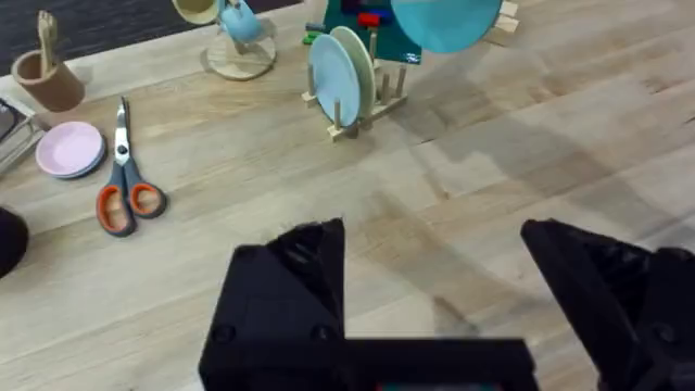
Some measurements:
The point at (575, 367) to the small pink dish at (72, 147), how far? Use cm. About 65.7 cm.
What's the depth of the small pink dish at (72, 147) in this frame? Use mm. Roughly 513 mm.
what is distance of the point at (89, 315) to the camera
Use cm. Around 43.6 cm.
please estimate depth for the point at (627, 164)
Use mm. About 537 mm.
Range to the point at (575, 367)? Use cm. That's 42.7 cm.
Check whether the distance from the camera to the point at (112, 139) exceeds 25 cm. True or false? True.
